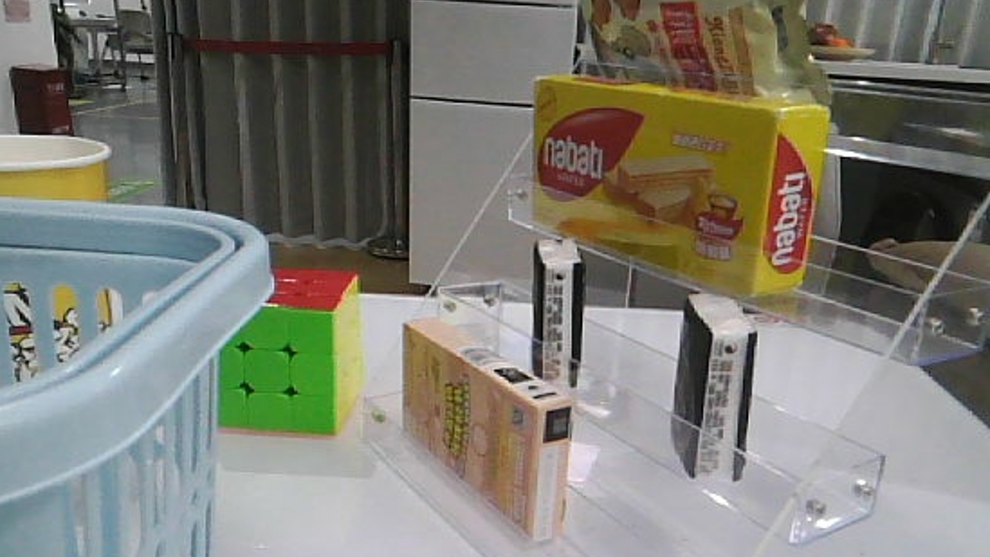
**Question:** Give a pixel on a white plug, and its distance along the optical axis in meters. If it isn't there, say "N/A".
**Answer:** N/A

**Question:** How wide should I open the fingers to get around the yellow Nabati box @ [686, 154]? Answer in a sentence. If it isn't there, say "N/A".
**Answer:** To fit around the yellow Nabati box @ [686, 154], the fingers should spread 0.091 m.

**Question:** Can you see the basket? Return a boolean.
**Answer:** true

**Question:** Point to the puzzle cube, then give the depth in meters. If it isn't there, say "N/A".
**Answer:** [293, 352], 0.580 m

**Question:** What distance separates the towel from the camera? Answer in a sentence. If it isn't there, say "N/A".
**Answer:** N/A

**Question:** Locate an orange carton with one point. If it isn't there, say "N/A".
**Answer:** [487, 426]

